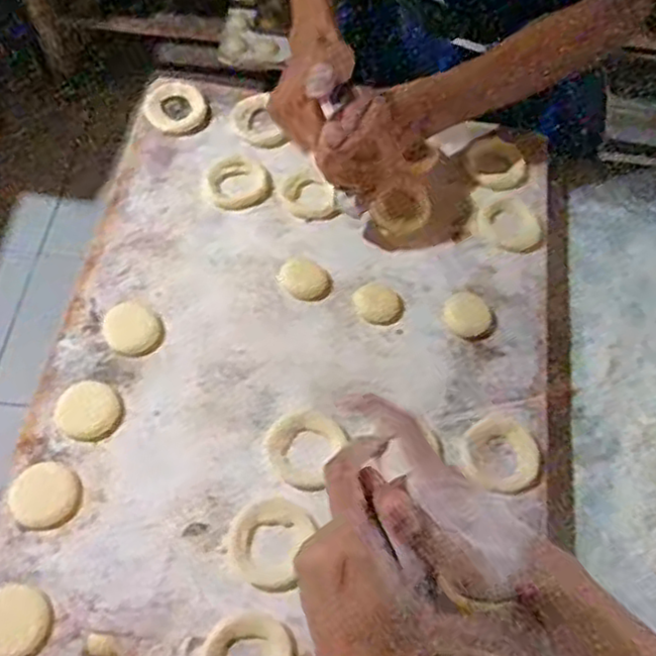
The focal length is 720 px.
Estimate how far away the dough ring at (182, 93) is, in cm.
74.7
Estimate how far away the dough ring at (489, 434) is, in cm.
58.7
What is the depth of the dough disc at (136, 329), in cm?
62.3
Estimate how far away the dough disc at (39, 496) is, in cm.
55.0
